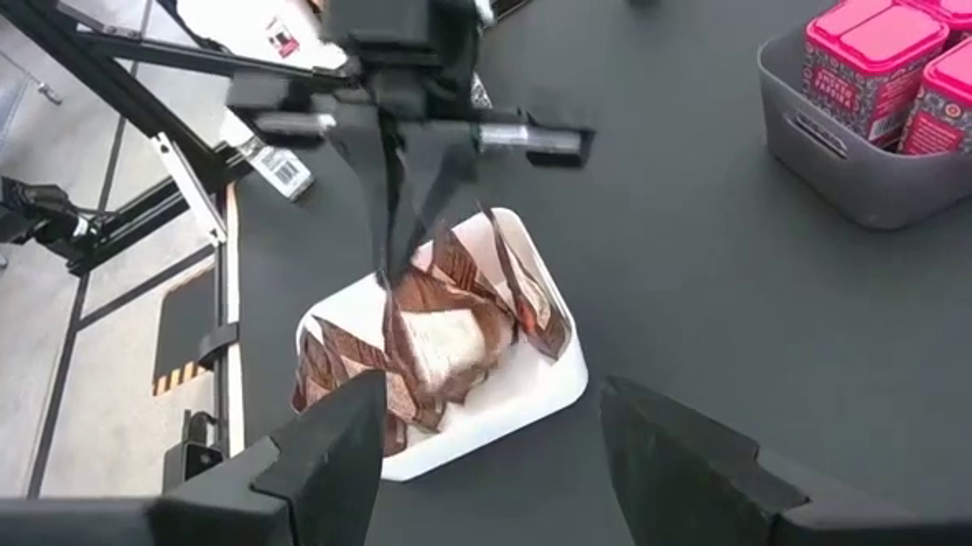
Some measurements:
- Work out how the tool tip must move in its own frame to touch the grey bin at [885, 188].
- 249 mm right, then 7 mm up, then 220 mm forward
